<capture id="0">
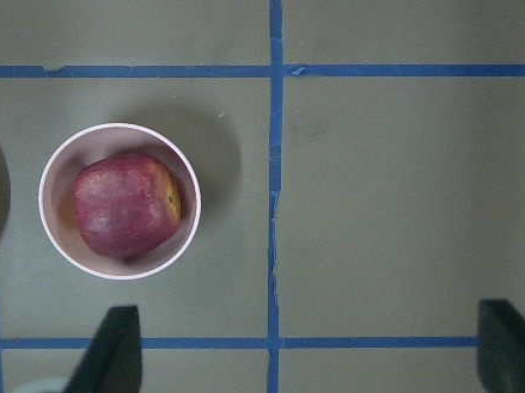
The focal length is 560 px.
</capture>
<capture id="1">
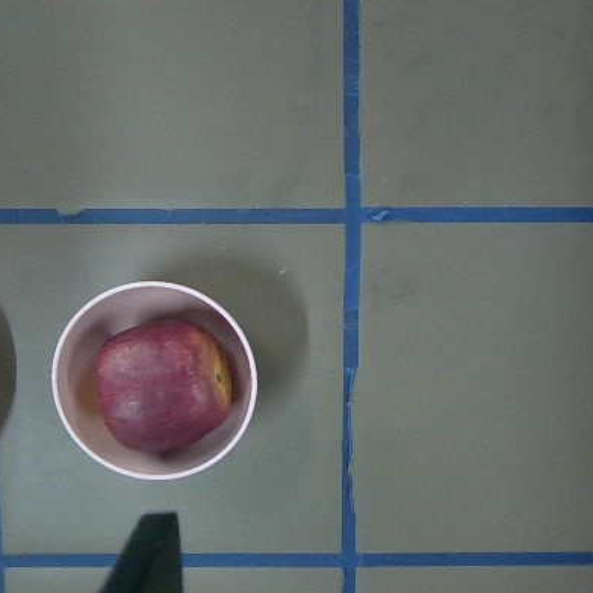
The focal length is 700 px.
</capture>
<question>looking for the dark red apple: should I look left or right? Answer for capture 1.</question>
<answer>Left</answer>
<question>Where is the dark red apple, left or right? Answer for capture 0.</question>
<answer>Left</answer>
